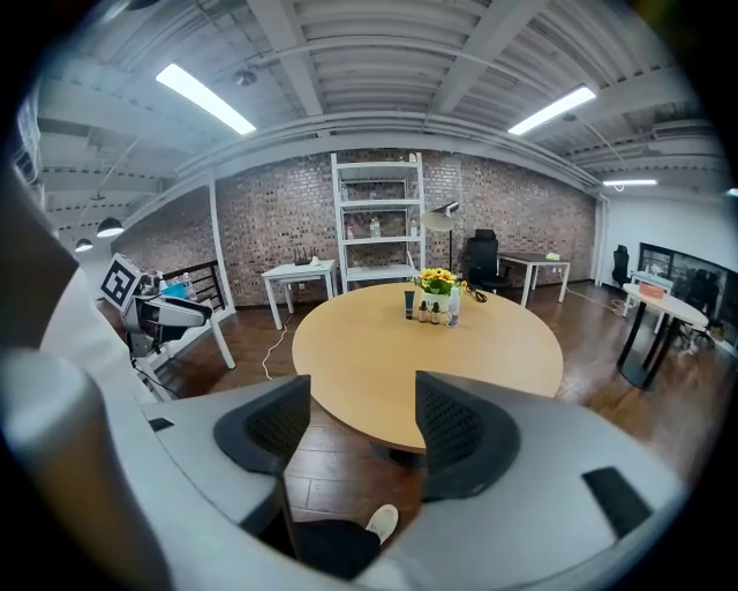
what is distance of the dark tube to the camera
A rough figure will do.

0.7 m.

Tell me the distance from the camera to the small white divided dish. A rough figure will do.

I'd need a view that shows the small white divided dish, and this one doesn't.

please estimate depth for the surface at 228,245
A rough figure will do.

Somewhere near 2.5 m.

